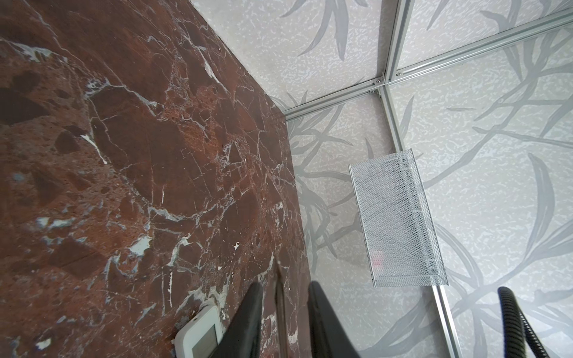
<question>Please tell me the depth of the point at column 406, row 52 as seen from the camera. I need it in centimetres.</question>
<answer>around 62 cm</answer>
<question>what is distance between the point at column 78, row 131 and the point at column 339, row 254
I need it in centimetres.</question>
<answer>around 72 cm</answer>
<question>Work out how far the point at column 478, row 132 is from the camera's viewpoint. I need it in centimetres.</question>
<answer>around 61 cm</answer>
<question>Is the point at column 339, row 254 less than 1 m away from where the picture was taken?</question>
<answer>yes</answer>
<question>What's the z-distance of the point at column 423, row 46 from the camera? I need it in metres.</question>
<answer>around 0.60 m</answer>
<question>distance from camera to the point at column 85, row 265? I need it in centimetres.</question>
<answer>around 15 cm</answer>
